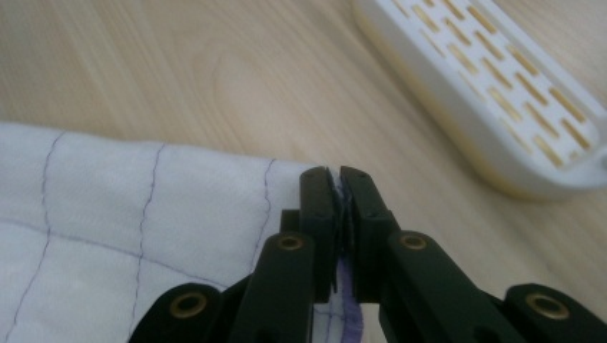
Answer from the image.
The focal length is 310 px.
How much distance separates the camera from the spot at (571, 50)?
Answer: Roughly 180 mm
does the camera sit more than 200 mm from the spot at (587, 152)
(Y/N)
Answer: N
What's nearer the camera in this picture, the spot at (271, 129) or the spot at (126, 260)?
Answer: The spot at (126, 260)
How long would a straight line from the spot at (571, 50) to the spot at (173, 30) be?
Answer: Roughly 233 mm
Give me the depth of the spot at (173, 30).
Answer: Roughly 181 mm
